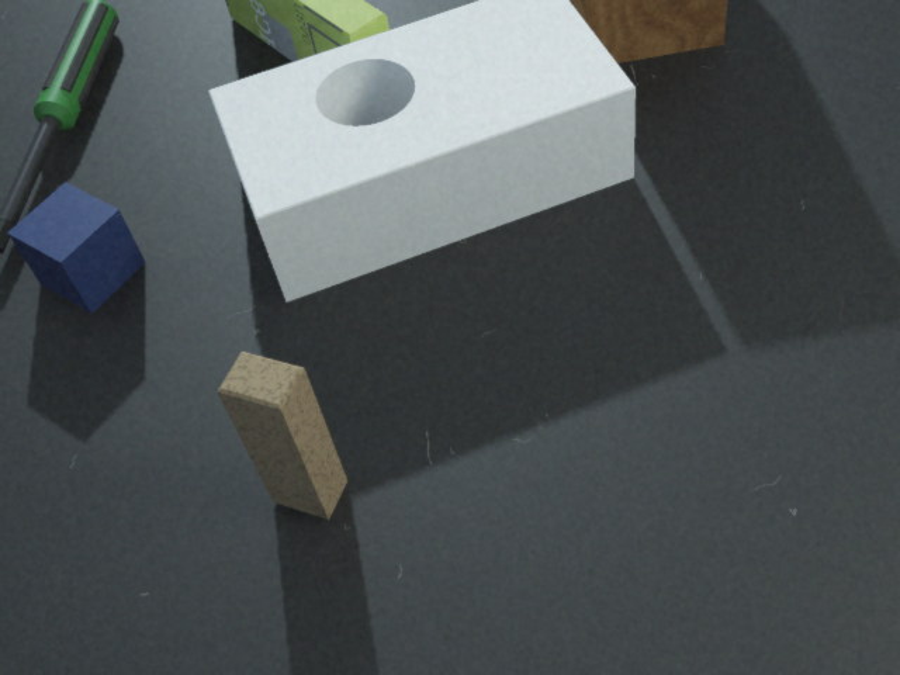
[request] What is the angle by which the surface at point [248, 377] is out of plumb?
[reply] 90°
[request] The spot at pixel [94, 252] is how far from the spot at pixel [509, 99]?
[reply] 13.0 cm
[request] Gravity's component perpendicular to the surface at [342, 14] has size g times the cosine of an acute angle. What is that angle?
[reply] 0°
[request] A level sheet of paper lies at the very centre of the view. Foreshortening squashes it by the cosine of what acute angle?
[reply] 38°
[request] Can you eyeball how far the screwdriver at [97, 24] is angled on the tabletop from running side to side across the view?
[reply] 84°
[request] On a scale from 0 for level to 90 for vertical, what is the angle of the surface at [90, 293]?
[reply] 90°
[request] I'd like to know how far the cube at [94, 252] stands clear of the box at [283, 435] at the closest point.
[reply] 9.0 cm
